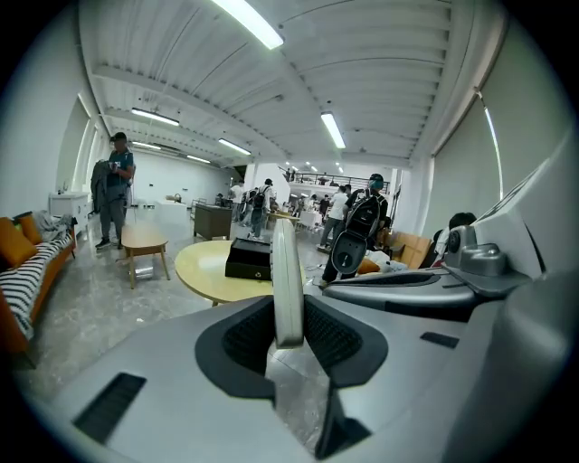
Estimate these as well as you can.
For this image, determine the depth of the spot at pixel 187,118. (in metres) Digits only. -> 2.405
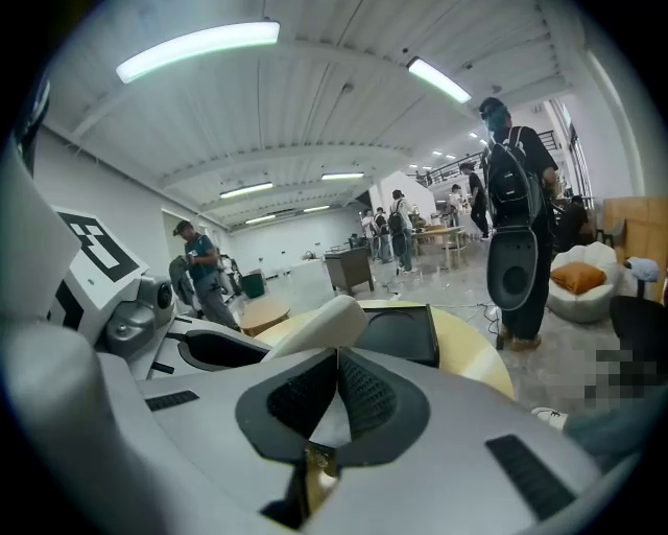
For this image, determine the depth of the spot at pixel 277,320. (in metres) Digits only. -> 1.331
